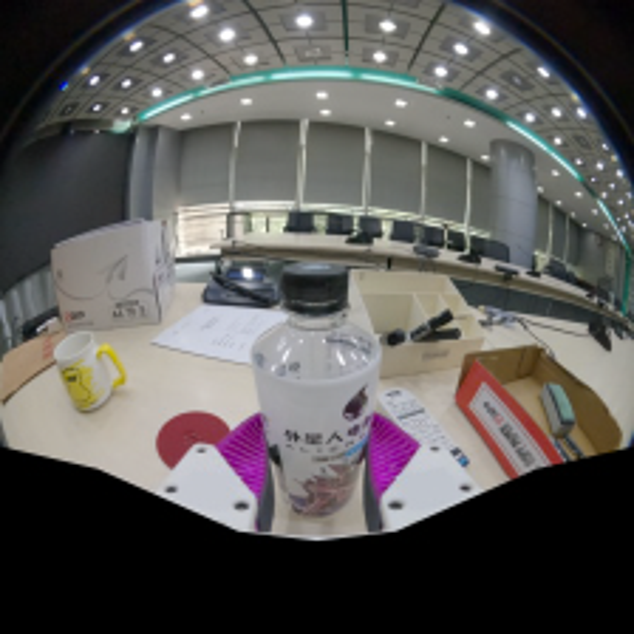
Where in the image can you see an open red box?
(533, 414)

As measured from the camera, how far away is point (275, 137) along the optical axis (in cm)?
399.8

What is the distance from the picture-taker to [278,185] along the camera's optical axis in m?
4.43

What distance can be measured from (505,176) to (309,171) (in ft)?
12.60

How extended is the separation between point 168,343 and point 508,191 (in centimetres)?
486.2

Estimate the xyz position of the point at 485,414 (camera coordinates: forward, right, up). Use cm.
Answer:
(22.8, 20.0, -11.9)

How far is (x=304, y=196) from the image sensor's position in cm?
458.2

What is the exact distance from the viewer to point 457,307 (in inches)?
17.18

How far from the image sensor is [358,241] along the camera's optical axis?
1792 mm

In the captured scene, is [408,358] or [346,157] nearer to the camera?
[408,358]

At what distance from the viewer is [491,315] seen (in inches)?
23.46

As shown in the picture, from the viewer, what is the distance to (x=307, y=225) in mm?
4342

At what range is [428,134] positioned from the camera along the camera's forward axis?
3.64m

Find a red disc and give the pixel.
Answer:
(193,440)

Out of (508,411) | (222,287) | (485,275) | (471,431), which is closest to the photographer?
(508,411)

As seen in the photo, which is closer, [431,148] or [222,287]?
[222,287]

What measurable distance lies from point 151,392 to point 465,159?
22.168ft

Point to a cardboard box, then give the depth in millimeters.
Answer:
(114, 273), 370 millimeters

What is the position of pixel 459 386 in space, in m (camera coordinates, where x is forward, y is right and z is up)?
(0.286, 0.192, -0.096)

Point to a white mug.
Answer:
(89,366)

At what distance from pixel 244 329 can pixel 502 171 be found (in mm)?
4948
